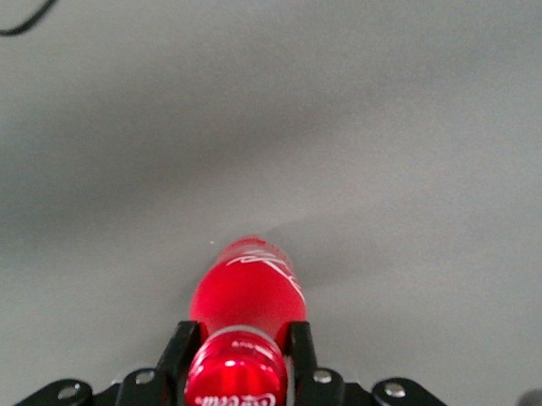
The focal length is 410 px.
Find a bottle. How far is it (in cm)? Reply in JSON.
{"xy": [249, 298], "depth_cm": 15.2}
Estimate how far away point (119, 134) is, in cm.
31.4
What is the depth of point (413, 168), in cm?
31.5
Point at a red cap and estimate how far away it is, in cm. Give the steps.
Position in the image: (236, 386)
Edges: (187, 385), (285, 392)
Size in pixels = √((285 - 187)² + (392 - 385)²) = 98 px
True size ≈ 2.6 cm
Distance = focal length · true size / size in pixels = 410 · 2.6 / 98 = 10.9 cm
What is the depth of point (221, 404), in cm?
10.6
